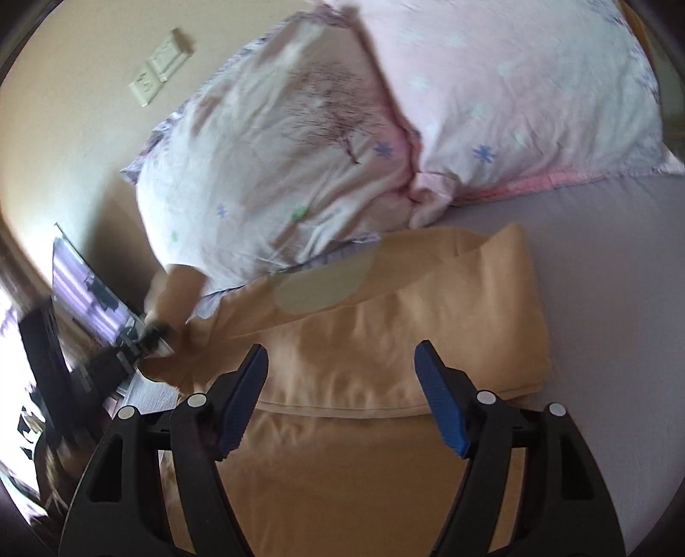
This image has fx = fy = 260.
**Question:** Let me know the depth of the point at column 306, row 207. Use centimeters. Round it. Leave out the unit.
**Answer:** 32

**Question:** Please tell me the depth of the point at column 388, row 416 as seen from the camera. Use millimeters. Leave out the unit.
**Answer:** 175

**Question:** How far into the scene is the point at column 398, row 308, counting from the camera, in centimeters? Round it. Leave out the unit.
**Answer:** 24

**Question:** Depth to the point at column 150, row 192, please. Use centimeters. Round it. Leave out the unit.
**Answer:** 39

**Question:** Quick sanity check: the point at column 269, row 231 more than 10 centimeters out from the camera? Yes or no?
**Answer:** Yes

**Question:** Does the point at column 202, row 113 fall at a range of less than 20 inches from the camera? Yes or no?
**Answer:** Yes

